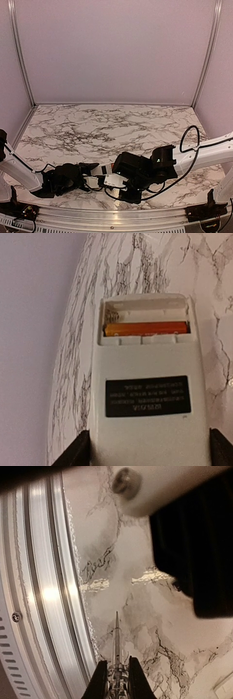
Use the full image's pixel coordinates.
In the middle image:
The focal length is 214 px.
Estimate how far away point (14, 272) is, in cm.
56.8
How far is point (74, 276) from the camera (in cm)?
64.0
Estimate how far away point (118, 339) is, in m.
0.104
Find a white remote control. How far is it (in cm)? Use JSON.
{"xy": [148, 364], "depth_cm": 9.6}
